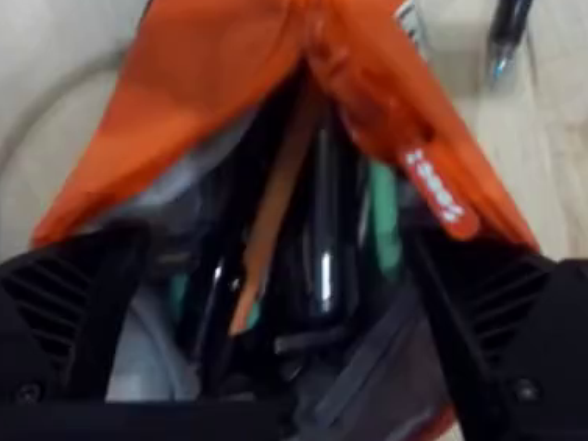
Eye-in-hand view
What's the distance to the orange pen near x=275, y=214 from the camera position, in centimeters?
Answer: Approx. 21.1 cm
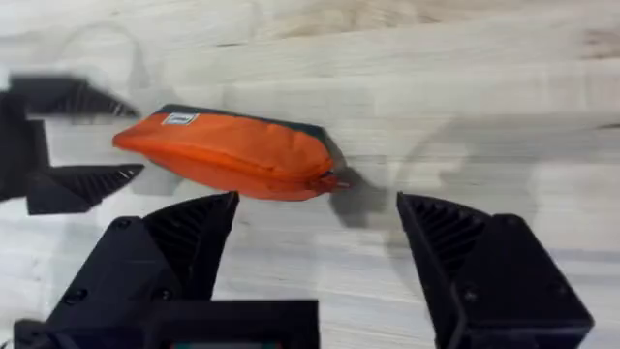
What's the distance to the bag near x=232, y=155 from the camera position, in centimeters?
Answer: Approx. 31.8 cm
